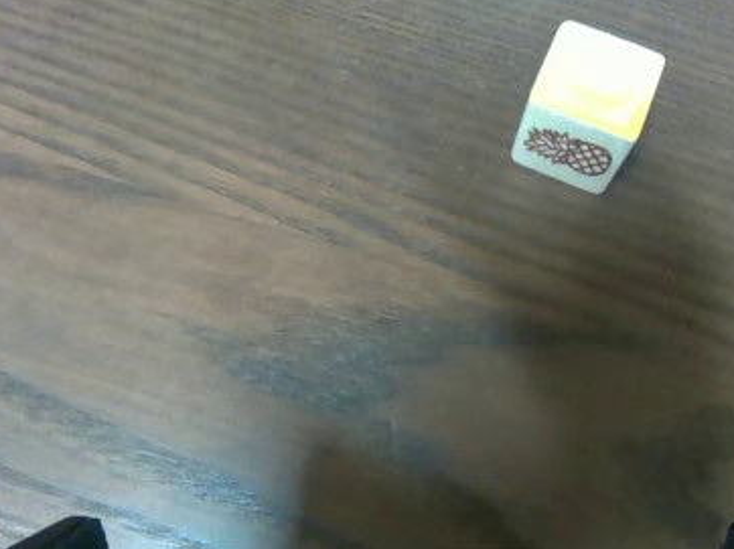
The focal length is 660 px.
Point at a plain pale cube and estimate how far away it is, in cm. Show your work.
Position in the image: (597, 80)
Opposite edges: (558, 180), (616, 37)
Size in pixels = sqrt((616 - 558)^2 + (180 - 37)^2) = 154 px
Physical size ≈ 4.0 cm
Depth = focal length * physical size / size in pixels = 660 * 4.0 / 154 = 17.1 cm
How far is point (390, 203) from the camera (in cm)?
19.3
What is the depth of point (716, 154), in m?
0.201
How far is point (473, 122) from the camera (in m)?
0.202
